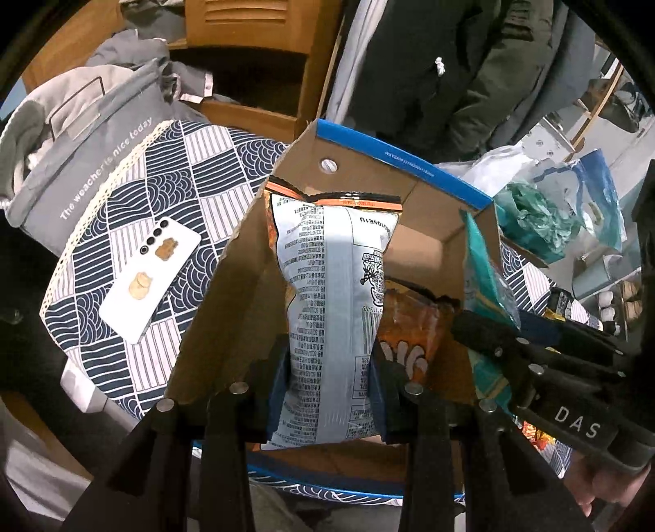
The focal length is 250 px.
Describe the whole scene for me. A black gripper reaches toward a snack packet over an open box that holds other packets, on a table with a patterned cloth. A phone lies on the cloth to the left, with grey fabric beside it. Clothes hang in the background, with plastic bags below them on the right.
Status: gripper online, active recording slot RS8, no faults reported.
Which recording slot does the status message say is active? The active recording slot is RS8.
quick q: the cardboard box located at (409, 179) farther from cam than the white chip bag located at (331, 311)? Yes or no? yes
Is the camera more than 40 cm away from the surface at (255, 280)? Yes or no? no
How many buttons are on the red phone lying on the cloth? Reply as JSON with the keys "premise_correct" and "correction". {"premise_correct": false, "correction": "The phone on the cloth is white, not red, and it lies with its back facing up."}
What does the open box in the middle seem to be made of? Brown cardboard
